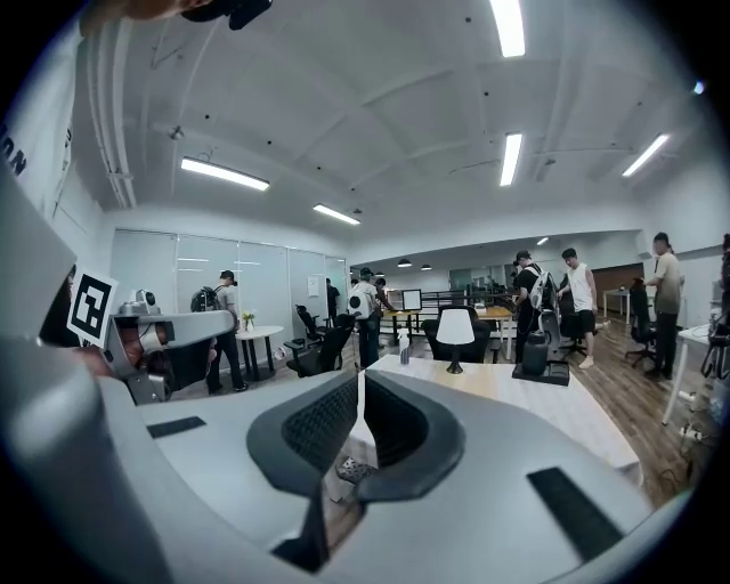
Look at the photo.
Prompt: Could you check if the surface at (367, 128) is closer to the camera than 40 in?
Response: no

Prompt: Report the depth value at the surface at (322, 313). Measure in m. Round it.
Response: approx. 4.32 m

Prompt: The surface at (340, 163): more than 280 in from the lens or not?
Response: no

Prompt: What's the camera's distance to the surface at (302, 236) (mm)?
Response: approx. 3989 mm

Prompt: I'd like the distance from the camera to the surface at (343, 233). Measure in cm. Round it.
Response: approx. 521 cm

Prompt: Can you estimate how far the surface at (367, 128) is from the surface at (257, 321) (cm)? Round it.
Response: approx. 385 cm

